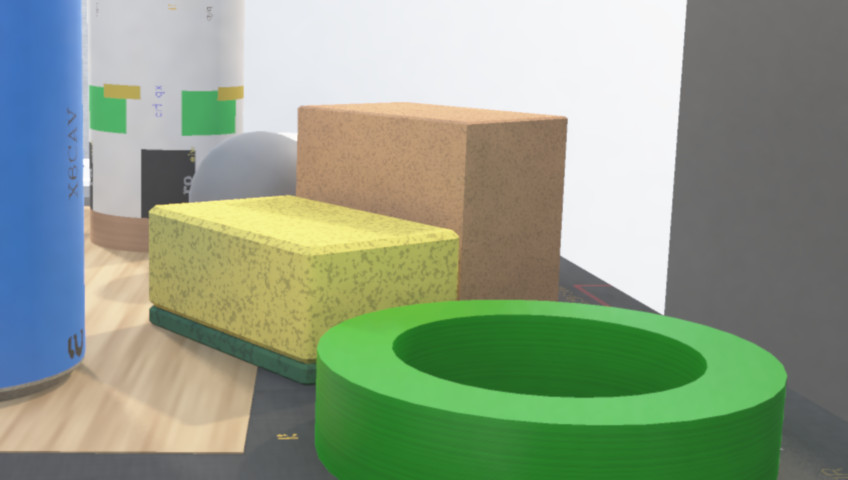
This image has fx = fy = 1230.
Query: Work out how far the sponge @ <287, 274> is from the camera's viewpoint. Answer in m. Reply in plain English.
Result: Seen from the camera, the sponge @ <287, 274> lies at a depth of 0.343 m.
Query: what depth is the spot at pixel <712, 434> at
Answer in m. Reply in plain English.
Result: Relative to the camera, the spot at pixel <712, 434> sits at a depth of 0.252 m.
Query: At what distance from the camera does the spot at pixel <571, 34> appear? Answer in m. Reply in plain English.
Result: In this image, the depth of the spot at pixel <571, 34> is roughly 3.330 m.
